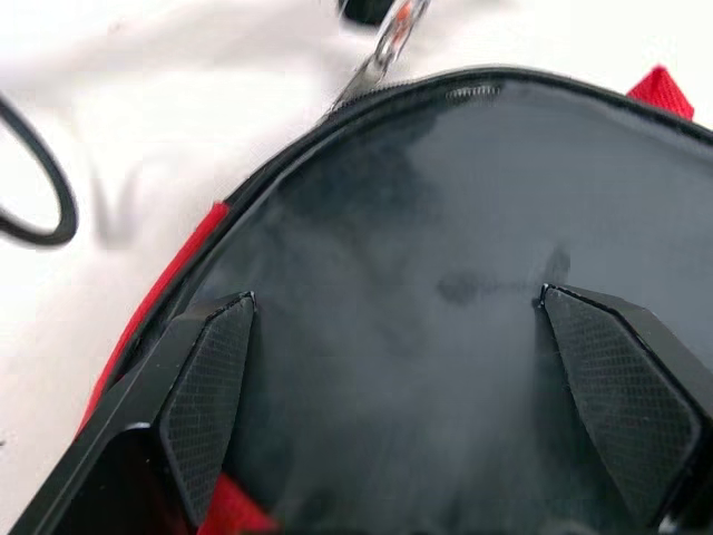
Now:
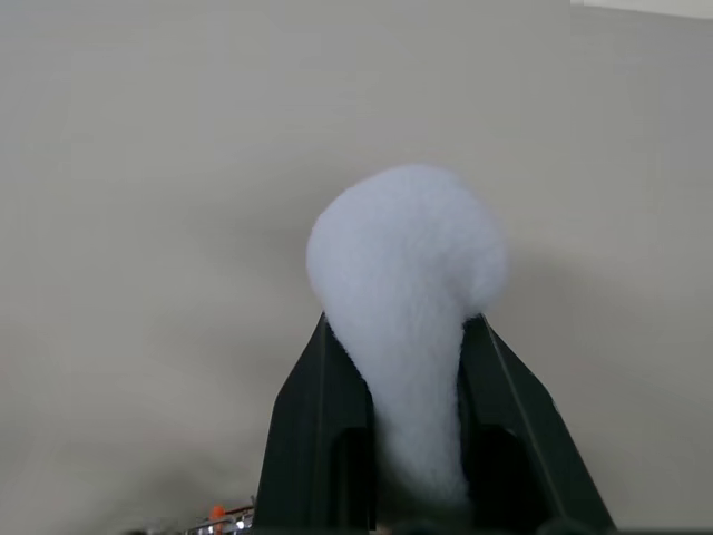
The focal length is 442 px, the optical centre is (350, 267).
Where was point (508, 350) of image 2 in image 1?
on the gripper
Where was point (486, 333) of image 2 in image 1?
on the gripper
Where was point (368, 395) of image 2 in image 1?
on the gripper
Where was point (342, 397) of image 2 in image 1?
on the gripper
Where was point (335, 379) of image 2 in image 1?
on the gripper
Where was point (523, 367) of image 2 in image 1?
on the gripper
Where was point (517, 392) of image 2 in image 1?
on the gripper
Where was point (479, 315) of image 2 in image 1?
on the gripper
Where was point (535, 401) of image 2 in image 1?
on the gripper
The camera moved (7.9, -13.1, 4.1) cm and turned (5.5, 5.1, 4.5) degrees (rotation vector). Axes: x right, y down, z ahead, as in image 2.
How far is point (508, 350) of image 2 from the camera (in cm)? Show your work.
Match in image 1: it moves with the camera, so can't triangulate
Estimated depth ≈ 6.9 cm
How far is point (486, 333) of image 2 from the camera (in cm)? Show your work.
Match in image 1: it moves with the camera, so can't triangulate
Estimated depth ≈ 7.1 cm
